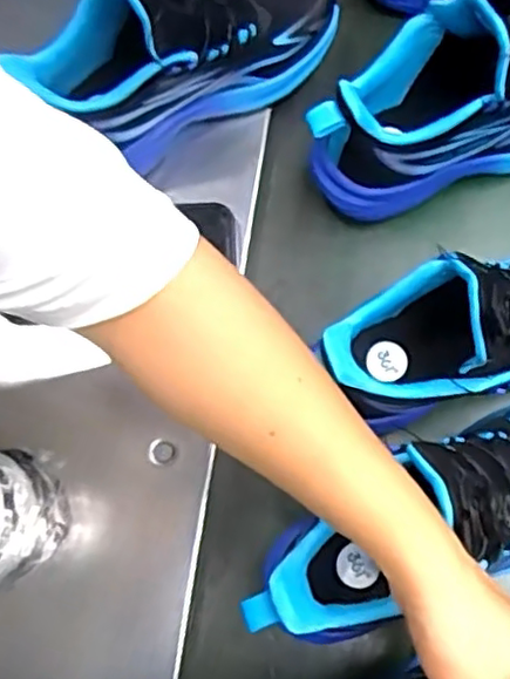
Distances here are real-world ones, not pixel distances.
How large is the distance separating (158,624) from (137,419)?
0.559ft

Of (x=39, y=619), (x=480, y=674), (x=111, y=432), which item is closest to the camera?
(x=480, y=674)

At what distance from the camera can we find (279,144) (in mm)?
573

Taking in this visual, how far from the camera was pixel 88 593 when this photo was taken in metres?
0.61

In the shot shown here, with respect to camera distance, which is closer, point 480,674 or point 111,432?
point 480,674

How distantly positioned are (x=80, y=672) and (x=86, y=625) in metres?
0.03

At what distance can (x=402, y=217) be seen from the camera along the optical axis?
549 millimetres

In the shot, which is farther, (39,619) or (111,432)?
(111,432)

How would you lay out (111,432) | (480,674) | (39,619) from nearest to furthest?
(480,674), (39,619), (111,432)

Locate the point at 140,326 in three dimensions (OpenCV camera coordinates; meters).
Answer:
(-0.045, -0.005, 0.302)

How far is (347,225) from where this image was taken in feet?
1.84

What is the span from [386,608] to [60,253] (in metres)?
0.25

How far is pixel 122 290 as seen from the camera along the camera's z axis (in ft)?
0.94

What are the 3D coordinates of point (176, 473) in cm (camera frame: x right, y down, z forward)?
(-6.6, 11.6, 65.4)

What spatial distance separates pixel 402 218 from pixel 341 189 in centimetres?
5.8

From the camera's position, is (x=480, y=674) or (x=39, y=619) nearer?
(x=480, y=674)

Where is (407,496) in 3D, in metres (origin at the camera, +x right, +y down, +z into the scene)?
(0.067, 0.068, 0.319)

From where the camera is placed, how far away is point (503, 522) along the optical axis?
0.36 meters

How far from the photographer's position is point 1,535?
40.0 cm

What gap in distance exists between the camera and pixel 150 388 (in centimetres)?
32.3

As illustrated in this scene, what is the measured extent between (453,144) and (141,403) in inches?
13.60

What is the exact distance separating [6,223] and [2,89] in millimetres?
47

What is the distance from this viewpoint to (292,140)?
576mm
